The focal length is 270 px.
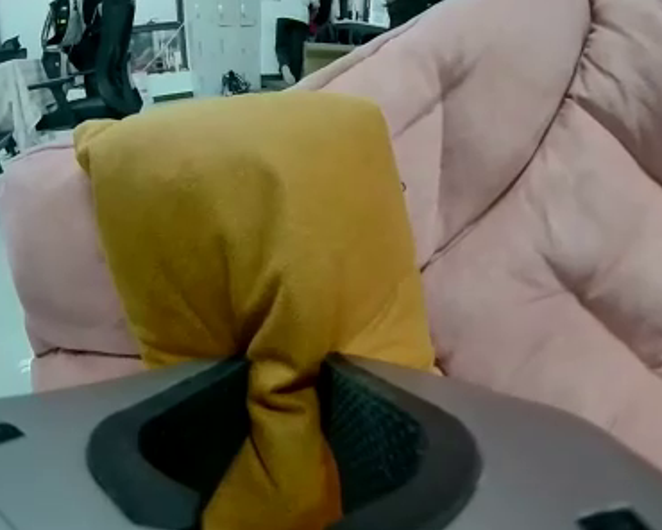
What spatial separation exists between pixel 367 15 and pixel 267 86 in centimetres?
259.7

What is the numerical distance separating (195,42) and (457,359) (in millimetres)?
3931

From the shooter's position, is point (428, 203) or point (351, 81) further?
point (428, 203)

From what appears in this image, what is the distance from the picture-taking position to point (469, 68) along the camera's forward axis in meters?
0.205

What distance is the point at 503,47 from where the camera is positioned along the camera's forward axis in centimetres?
19.5

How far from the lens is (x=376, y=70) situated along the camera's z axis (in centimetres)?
20.8

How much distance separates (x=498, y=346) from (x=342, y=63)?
0.302 m

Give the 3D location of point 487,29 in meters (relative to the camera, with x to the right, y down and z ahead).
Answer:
(0.166, -0.221, 0.192)

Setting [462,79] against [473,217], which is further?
[473,217]

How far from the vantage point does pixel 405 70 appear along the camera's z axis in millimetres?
205

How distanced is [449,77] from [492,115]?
0.054m

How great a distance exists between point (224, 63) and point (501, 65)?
3855 mm

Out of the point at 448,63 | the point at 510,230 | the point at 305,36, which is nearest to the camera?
the point at 448,63

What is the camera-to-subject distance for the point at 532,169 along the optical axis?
23.9cm

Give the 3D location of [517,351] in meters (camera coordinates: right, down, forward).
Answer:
(0.170, 0.082, 0.227)

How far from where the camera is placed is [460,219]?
10.47 inches

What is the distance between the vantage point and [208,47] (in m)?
2.497

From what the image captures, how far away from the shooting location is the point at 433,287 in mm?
269

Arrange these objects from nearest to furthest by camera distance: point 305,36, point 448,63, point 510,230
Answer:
point 448,63 < point 510,230 < point 305,36

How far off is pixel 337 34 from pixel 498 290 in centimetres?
421.5

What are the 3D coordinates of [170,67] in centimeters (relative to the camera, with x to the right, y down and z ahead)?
(-218.5, -272.2, 271.2)

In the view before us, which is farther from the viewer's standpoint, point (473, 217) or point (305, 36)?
point (305, 36)

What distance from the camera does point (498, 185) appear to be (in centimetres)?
24.6
